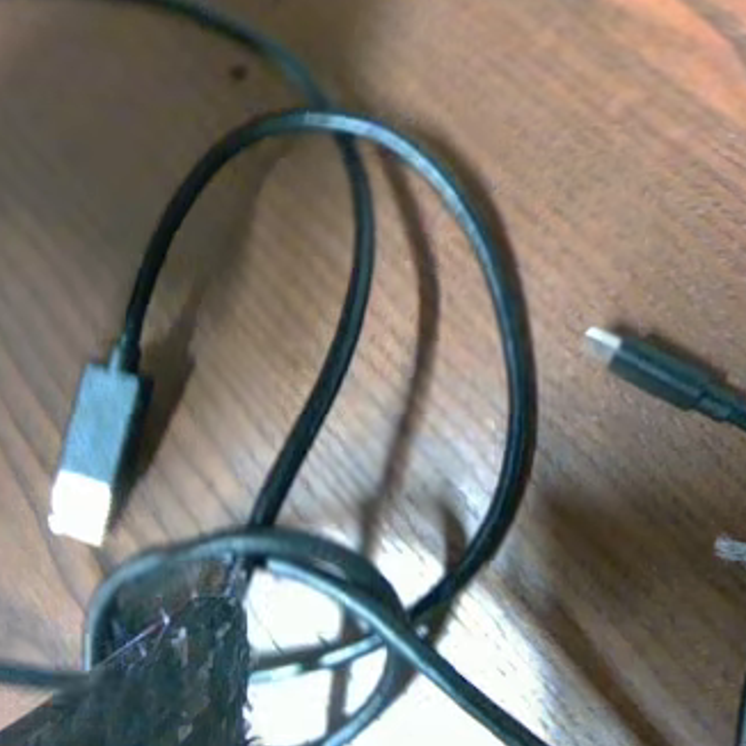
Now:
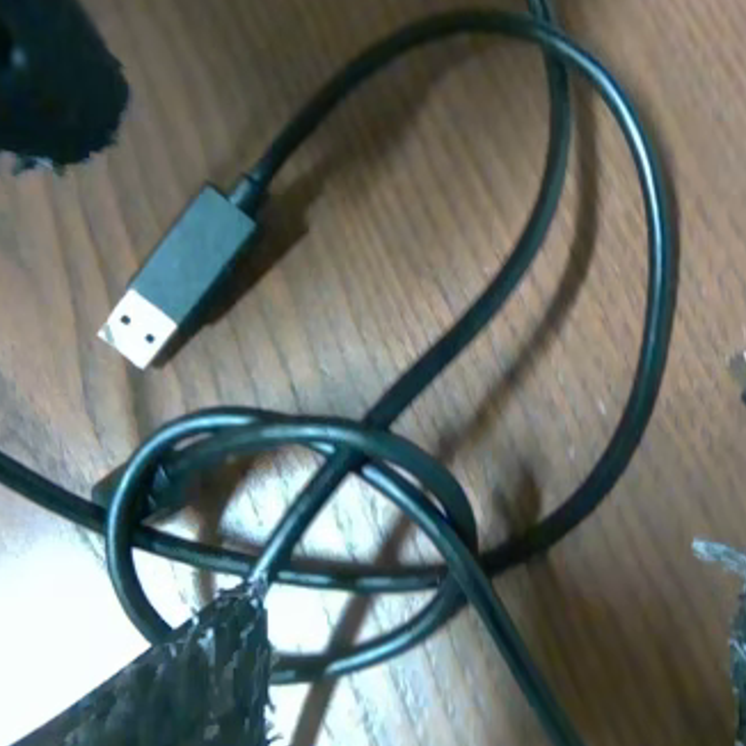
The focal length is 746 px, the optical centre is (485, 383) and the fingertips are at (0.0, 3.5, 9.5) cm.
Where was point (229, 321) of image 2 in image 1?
[156, 467]
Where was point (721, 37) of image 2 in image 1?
[489, 47]
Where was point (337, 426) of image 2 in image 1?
[235, 535]
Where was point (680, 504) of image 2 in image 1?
[591, 484]
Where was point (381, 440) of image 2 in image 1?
[268, 535]
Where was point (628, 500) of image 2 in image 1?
[539, 497]
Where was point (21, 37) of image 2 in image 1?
out of view
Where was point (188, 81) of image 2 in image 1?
[61, 274]
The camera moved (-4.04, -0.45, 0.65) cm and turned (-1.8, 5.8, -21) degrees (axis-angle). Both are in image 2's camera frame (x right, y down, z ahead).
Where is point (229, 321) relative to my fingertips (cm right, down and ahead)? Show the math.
Match in image 1: (156, 467)
Lens distortion: small
Without the rotation = (156, 467) rotated by (1.8, -5.8, 21) degrees = (58, 304)
Parallax in x = 58 - 229 = -171 px
Pixels from centre = 58 - 485 = -427 px
Depth = (focal length * move right - pixels from centre * move ahead) / parallax = (746 * (-4.04) - (-427) * 0.65) / (-171) = (-3013.84 - (-277.55)) / (-171) = -2736.29 / (-171) = 16.0 cm
Right of the camera = (x - centre x) * depth / focal length = (229 - 485) * 16.0 / 746 = -5.5 cm
Down from the camera = (y - centre y) * depth / focal length = (321 - 383) * 16.0 / 746 = -1.3 cm
Offset = (right, down, depth) - fingertips = (-5.5, -1.3, 16.0) - (0.0, 3.5, 9.5) = (-5.5, -4.8, 6.5) cm
Between the fingers? no
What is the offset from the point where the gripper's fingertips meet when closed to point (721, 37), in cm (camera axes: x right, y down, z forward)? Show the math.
Match in image 1: (489, 47)
Lens distortion: small
Without the rotation = (489, 47) rotated by (1.8, -5.8, 21) degrees = (541, 31)
Parallax in x = 541 - 721 = -180 px
Pixels from centre = 541 - 485 = 56 px
Depth = (focal length * move right - pixels from centre * move ahead) / parallax = (746 * (-4.04) - 56 * 0.65) / (-180) = (-3013.84 - 36.4) / (-180) = -3050.24 / (-180) = 16.9 cm
Right of the camera = (x - centre x) * depth / focal length = (721 - 485) * 16.9 / 746 = 5.3 cm
Down from the camera = (y - centre y) * depth / focal length = (37 - 383) * 16.9 / 746 = -7.8 cm
Offset = (right, down, depth) - fingertips = (5.3, -7.8, 16.9) - (0.0, 3.5, 9.5) = (5.3, -11.3, 7.4) cm
Between the fingers? no
